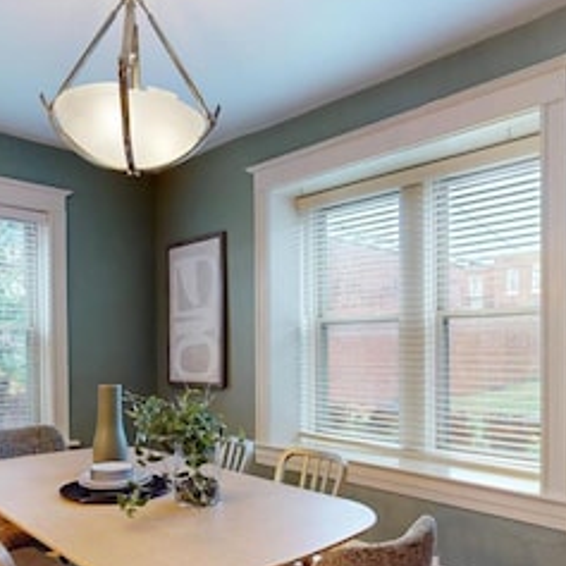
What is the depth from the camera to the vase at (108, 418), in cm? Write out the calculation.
Edges: (111, 384), (110, 462)
True size across the line of sight ≈ 29.9 cm
Apparent size = √((111 − 110)² + (462 − 384)²) = 78 px
Focal length ≈ 590 px
Depth = focal length × true size / apparent size = 590 × 29.9 / 78 = 226.2 cm
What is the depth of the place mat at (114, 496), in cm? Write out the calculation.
Edges: (59, 495), (169, 487)
True size across the line of sight ≈ 37.1 cm
Apparent size = √((169 − 59)² + (495 − 487)²) = 110 px
Depth = focal length × true size / apparent size = 590 × 37.1 / 110 = 199.0 cm
